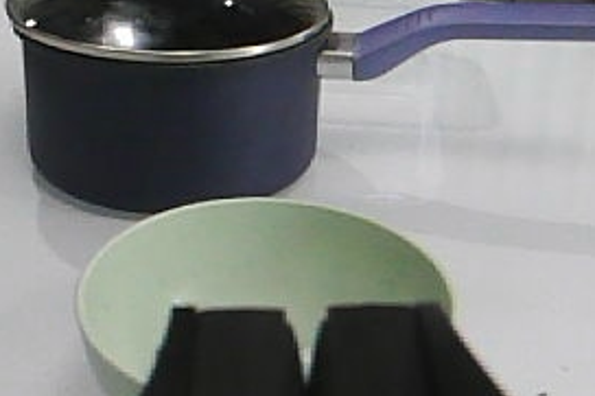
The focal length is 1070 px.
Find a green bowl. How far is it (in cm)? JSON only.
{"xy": [289, 257], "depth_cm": 45.7}
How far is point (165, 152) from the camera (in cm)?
53.2
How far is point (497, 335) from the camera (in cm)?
47.0
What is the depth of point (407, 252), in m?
0.42
